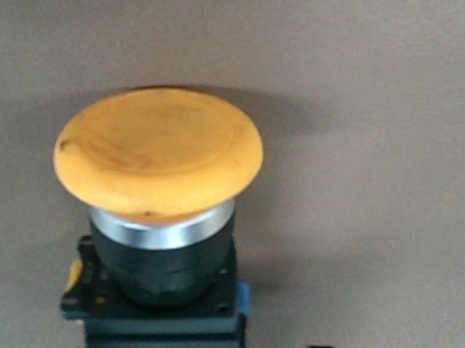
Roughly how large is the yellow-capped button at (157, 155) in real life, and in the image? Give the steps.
Real span ≈ 3.8 cm
Edges: (55, 155), (262, 155)
Span in the image = 262 − 55 = 207 px
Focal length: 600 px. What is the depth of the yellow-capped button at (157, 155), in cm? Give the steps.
Depth = focal length × real span ÷ span in the image = 600 × 3.8 ÷ 207 = 11.0 cm
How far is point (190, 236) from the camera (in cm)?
11.4
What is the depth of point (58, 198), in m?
0.143
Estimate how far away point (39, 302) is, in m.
0.158
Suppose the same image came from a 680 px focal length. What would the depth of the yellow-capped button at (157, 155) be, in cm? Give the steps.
Depth = focal length × real span ÷ span in the image = 680 × 3.8 ÷ 207 = 12.5 cm
